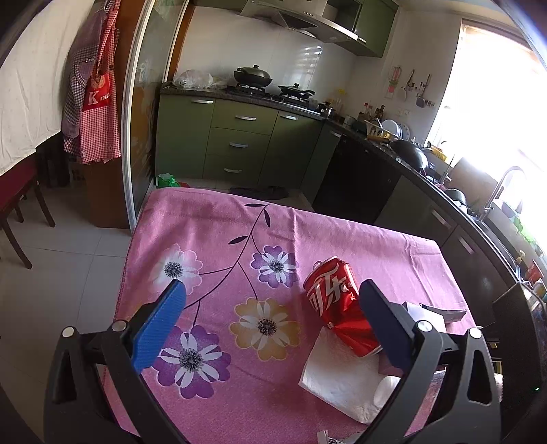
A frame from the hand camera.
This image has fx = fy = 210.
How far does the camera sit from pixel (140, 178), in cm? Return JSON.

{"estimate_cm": 111.7}

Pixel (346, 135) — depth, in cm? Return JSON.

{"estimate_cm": 128.5}

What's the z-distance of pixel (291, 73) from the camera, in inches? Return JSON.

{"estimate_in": 63.8}

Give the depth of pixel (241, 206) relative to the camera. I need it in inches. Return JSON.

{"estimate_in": 12.1}

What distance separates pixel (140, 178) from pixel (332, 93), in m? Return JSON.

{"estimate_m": 1.959}

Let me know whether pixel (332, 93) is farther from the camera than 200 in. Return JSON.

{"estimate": false}

